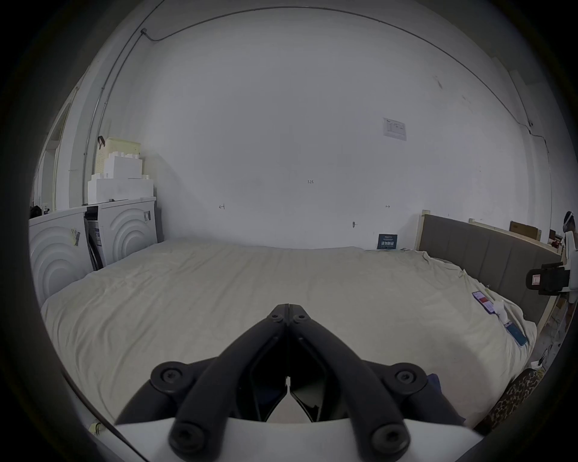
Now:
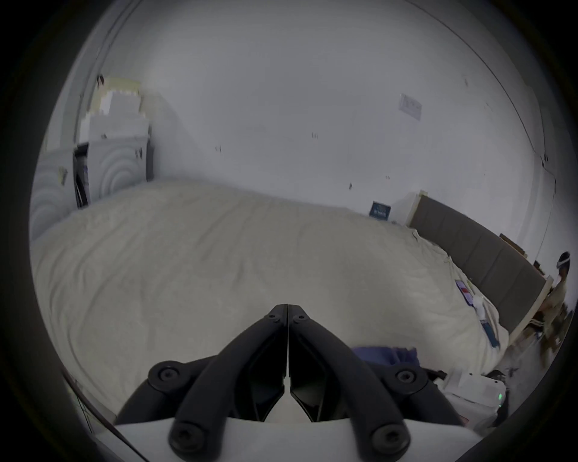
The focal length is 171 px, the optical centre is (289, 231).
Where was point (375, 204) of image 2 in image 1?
[381, 236]
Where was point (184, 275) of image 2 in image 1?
[203, 340]
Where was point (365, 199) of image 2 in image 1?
[371, 234]
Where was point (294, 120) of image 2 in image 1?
[288, 171]
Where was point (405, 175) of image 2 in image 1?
[404, 199]
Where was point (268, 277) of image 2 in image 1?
hidden
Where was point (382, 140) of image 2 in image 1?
[375, 172]
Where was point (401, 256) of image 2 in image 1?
[413, 285]
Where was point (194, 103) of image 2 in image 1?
[193, 165]
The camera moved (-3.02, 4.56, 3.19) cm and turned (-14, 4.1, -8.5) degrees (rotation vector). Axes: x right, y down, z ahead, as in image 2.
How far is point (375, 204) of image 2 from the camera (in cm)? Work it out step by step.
Same point in image 1: (381, 236)
Lens distortion: too large to triangulate
Depth by eye ~ 120.2 cm
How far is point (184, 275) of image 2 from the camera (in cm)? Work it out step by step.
Same point in image 1: (203, 340)
Lens distortion: too large to triangulate
Depth by eye ~ 33.4 cm
